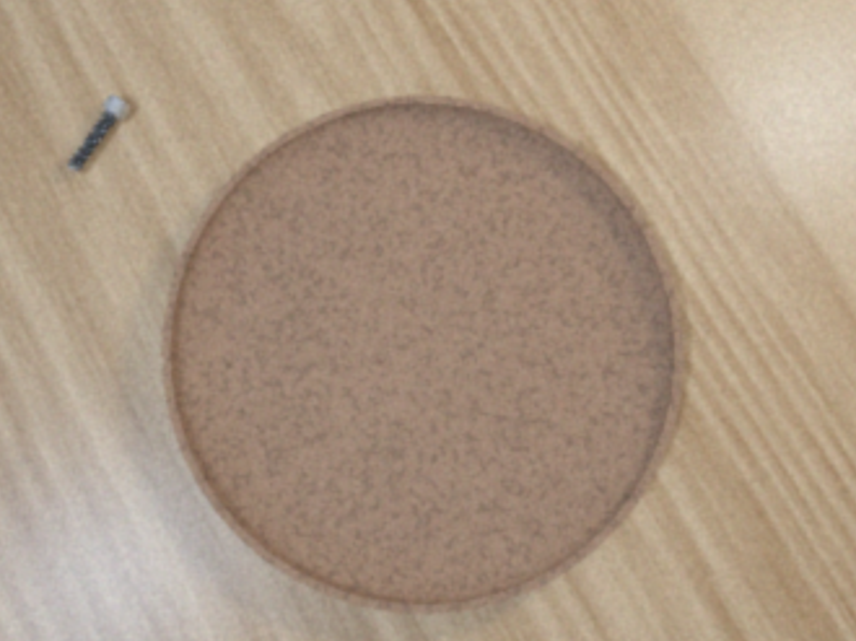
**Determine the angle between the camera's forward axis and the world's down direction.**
9 deg

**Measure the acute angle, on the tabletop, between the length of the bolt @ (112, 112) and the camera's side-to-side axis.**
58 deg

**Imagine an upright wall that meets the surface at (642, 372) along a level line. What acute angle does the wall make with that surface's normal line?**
22 deg

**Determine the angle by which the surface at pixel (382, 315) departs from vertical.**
90 deg

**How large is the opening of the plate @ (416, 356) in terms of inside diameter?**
233 millimetres

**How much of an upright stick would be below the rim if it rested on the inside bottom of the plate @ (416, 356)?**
15 millimetres

